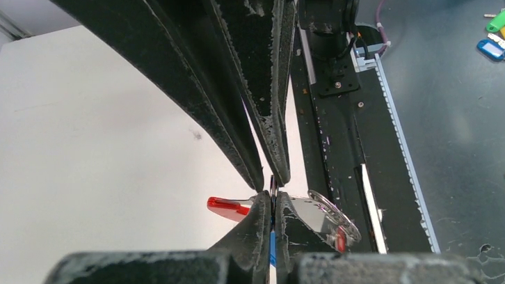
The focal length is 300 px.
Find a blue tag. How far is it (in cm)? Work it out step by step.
Location: (489, 47)
Opposite edges: (480, 41), (504, 58)
Span in the image = √((504 - 480)² + (58 - 41)²) = 29 px
True span ≈ 4.8 cm
Distance from the camera = focal length · true span / span in the image = 300 · 4.8 / 29 = 49.7 cm
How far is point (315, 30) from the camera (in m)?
0.47
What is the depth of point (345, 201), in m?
0.45
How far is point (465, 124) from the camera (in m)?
0.46
